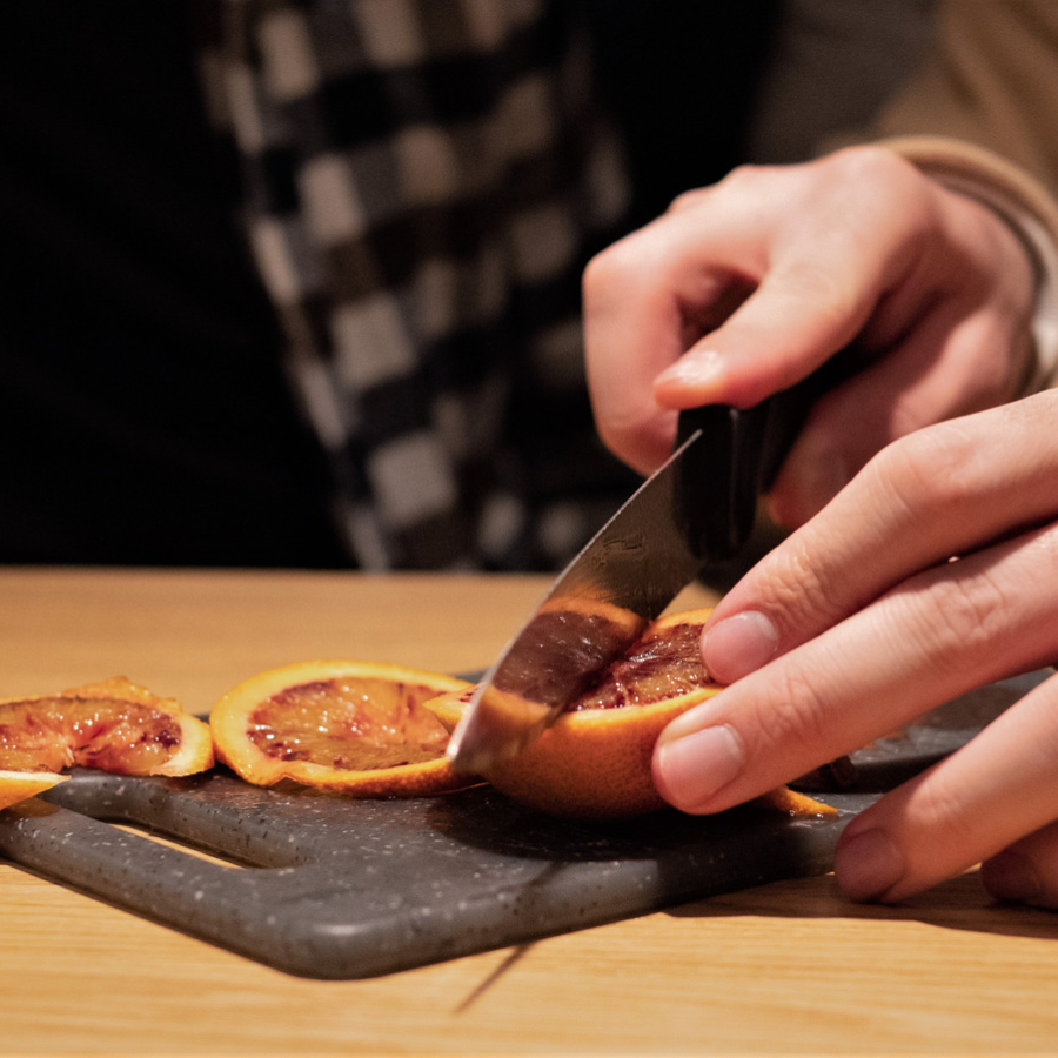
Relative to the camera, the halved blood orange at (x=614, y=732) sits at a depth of 38.5 cm.
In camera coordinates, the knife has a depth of 42.7 cm.
